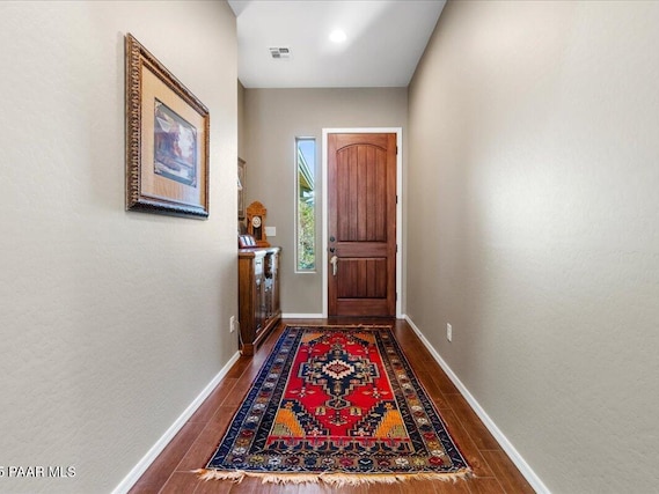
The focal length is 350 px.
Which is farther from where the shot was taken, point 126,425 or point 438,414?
point 438,414

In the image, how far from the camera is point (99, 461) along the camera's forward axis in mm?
1244

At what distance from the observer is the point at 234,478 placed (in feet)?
4.89

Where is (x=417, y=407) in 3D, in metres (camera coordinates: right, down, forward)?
(0.52, 0.96, 2.08)

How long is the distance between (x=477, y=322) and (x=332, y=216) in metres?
2.57

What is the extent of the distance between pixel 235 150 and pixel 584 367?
103 inches

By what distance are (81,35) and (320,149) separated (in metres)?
3.25

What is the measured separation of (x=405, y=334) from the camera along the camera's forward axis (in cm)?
365

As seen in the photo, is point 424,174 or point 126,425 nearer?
point 126,425

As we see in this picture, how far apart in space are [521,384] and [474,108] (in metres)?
1.55

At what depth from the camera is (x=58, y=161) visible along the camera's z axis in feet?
3.51

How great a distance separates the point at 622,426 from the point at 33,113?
187 centimetres

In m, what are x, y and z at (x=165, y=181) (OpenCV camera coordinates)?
(-0.79, -0.32, 1.69)

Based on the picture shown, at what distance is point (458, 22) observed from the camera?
2.41 metres

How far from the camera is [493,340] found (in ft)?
5.93

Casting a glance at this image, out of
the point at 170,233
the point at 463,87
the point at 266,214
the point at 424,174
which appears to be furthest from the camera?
the point at 266,214

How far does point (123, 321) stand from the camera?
139 centimetres

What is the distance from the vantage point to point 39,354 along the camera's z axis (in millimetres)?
1008

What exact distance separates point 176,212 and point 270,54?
7.95 feet

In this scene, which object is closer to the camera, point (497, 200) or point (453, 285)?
point (497, 200)

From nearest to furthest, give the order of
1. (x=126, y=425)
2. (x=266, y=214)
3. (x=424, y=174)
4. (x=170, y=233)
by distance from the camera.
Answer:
(x=126, y=425), (x=170, y=233), (x=424, y=174), (x=266, y=214)

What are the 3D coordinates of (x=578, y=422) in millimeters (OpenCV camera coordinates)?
(827, 584, 1158)

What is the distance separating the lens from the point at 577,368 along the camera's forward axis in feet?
3.83
